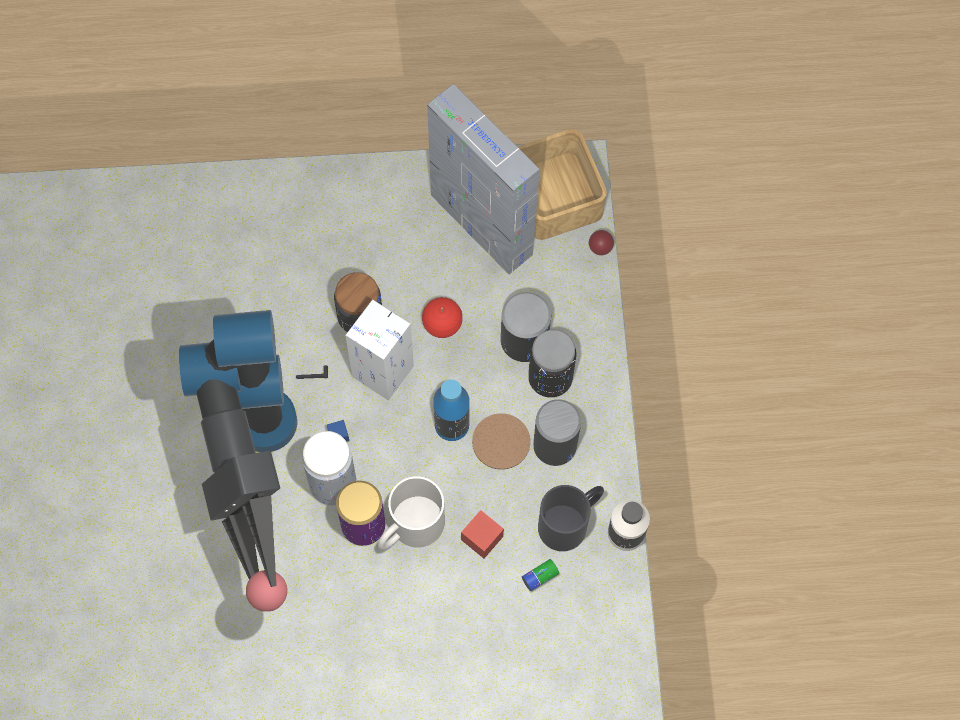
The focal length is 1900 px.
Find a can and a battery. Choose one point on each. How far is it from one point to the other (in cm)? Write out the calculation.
Can: at (556, 432), depth ~ 274.3 cm
Battery: at (540, 575), depth ~ 276.7 cm
Offset in the image plane ~ 21.1 cm
Depth offset = 276.7 - 274.3 = 2.4 cm
Straight-line distance = sqrt(offset in the image plane**2 + depth offset**2) = sqrt(21.1**2 + 2.4**2) = 21.2 cm
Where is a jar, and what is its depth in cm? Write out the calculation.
Location: (354, 297)
Edge pixels: (336, 311), (374, 281)
Span in the image = sqrt((374 - 336)**2 + (311 - 281)**2) = 48 px
Real span ~ 7.2 cm
Distance from the camera = focal length * real span / span in the image = 1900 * 7.2 / 48 = 285.0 cm
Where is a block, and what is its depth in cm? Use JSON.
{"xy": [482, 534], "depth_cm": 276.9}
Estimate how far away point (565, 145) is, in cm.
300.5
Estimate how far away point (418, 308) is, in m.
2.941
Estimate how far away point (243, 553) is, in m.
2.625
